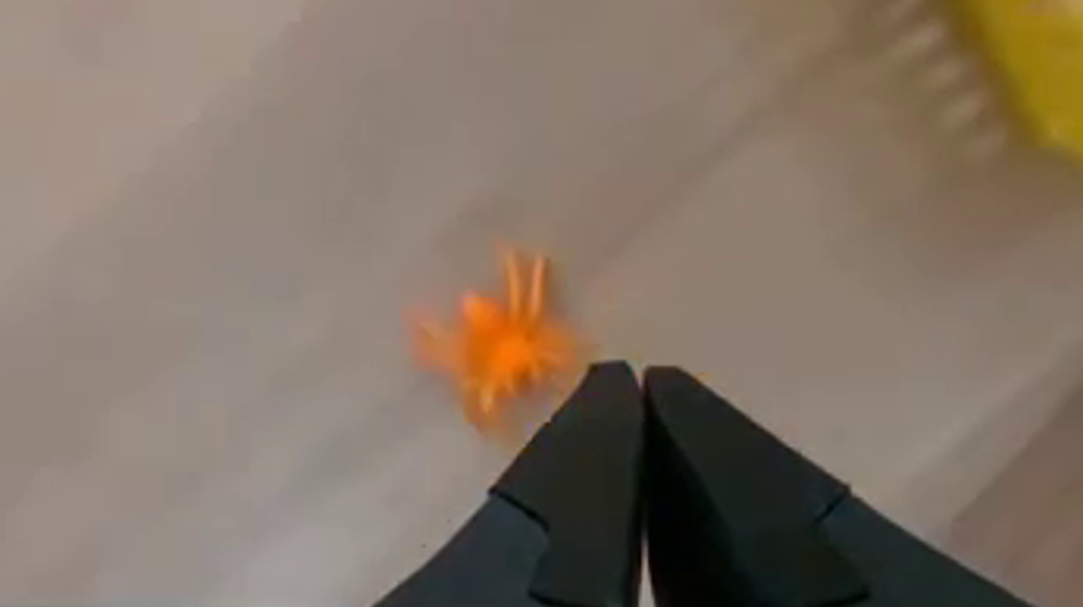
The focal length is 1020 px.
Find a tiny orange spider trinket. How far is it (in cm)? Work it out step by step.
Pixel: (505, 348)
Edge pixels: (466, 290), (542, 382)
Apparent size = sqrt((542 - 466)^2 + (382 - 290)^2) = 119 px
Real size: about 2.0 cm
Distance = focal length * real size / apparent size = 1020 * 2.0 / 119 = 17.1 cm
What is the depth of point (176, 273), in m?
0.17
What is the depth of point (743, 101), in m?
0.17
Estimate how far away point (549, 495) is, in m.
0.07
